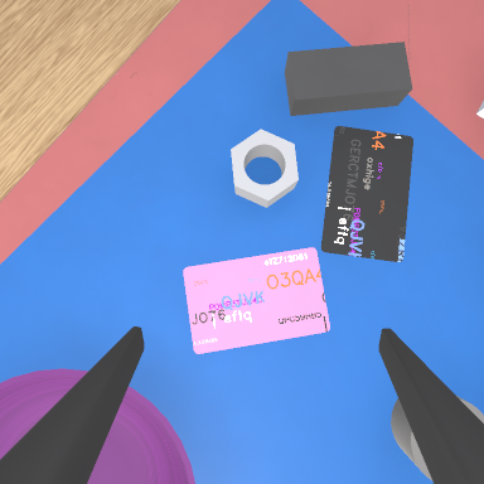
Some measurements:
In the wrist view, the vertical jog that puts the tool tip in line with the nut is 56 mm up.
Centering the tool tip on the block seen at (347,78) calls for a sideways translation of 53 mm to the right.
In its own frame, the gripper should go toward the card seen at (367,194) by 69 mm to the right and 26 mm up.
